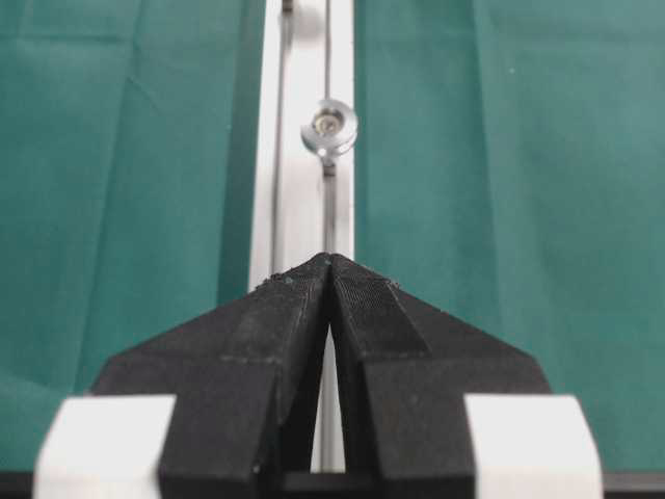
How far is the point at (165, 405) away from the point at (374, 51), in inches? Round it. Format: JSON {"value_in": 18}
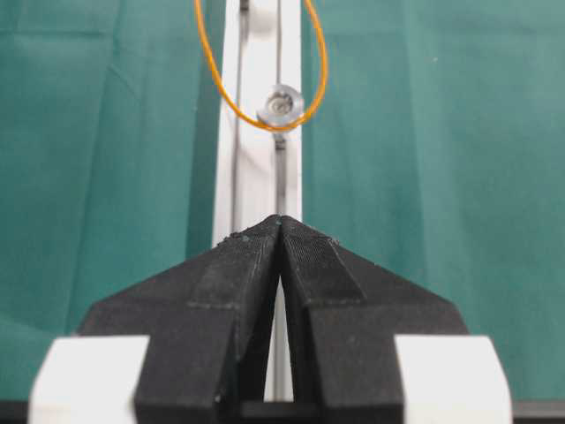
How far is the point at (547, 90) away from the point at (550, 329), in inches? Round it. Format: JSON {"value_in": 8}
